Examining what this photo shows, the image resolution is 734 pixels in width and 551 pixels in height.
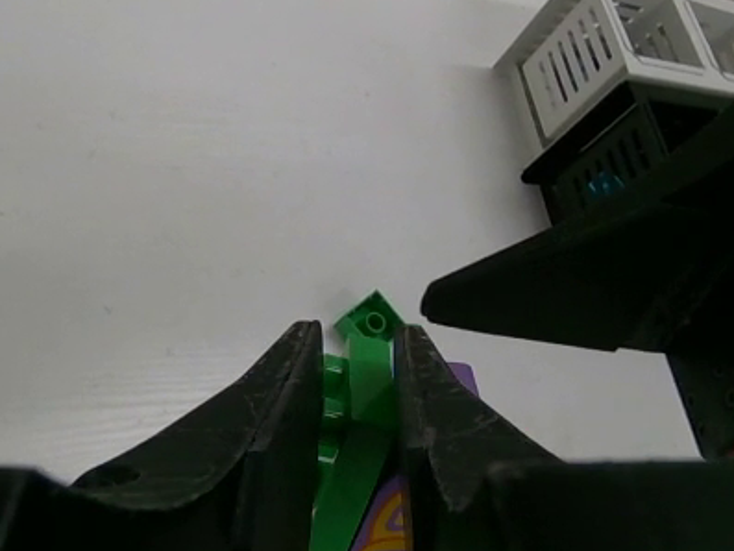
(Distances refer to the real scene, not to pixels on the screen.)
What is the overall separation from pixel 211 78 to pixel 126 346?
0.671 feet

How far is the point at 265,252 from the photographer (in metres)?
0.47

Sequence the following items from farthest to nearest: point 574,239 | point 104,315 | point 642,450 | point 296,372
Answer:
point 642,450
point 104,315
point 574,239
point 296,372

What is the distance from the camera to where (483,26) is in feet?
2.14

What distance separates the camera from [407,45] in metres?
0.60

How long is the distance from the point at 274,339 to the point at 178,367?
60mm

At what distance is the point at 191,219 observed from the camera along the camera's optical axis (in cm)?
45.4

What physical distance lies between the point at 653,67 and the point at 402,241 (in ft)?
0.71

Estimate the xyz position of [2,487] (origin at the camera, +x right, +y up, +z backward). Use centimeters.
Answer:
(-1.7, -1.0, -3.4)

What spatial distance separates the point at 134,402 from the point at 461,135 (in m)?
0.33

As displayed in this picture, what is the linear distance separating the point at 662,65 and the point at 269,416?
0.50 metres

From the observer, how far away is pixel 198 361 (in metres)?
0.42

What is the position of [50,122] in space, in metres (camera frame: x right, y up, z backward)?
(-0.193, 0.093, -0.441)

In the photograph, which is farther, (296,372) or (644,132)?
(644,132)

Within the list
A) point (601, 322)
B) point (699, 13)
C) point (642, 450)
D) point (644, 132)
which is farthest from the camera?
point (699, 13)

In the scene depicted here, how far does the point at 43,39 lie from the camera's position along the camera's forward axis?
462 mm

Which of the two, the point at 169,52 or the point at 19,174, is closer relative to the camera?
the point at 19,174

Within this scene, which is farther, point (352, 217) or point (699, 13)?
point (699, 13)

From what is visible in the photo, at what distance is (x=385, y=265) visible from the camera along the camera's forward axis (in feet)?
1.64

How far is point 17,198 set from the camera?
1.359 feet

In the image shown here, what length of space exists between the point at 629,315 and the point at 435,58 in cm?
45.1

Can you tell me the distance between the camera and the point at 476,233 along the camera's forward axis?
546 mm

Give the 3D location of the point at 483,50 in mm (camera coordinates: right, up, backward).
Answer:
(104, 201, -639)
